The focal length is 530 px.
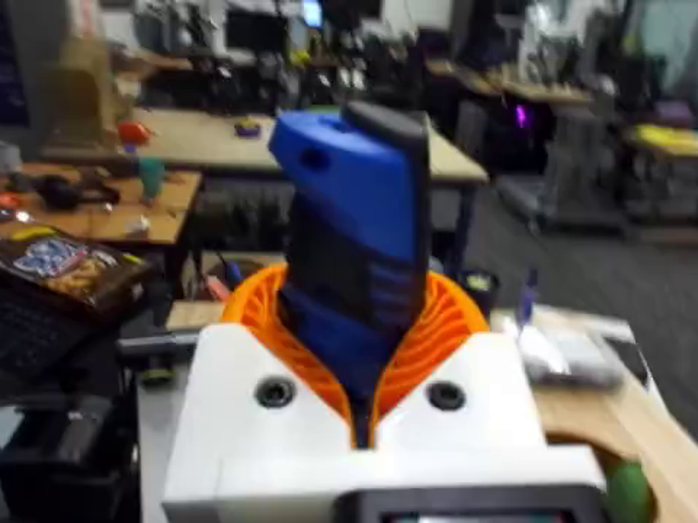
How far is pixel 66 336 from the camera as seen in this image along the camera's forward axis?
821 mm

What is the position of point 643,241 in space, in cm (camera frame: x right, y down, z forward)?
(218.1, -14.6, 395.3)

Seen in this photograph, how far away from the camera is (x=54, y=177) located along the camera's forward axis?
1.568 m

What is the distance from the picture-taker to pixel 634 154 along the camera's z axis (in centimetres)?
431.1

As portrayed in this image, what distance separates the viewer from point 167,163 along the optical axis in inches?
84.95

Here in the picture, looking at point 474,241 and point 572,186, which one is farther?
point 572,186

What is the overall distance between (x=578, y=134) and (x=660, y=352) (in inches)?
77.46

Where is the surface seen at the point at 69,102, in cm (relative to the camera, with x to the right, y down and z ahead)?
(-111.7, -63.7, 210.3)

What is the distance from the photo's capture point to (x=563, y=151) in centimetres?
404.7

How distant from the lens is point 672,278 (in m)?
3.403

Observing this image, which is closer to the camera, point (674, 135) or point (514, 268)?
point (514, 268)

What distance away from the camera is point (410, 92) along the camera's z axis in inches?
199.24

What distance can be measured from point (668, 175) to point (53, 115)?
13.933 ft

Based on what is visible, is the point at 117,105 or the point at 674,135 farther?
the point at 674,135

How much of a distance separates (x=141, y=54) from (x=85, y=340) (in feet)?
13.834

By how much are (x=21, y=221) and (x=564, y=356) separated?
4.569 feet

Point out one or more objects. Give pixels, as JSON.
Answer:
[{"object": "screwdriver", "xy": [354, 249]}]

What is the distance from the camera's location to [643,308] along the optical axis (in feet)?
9.820
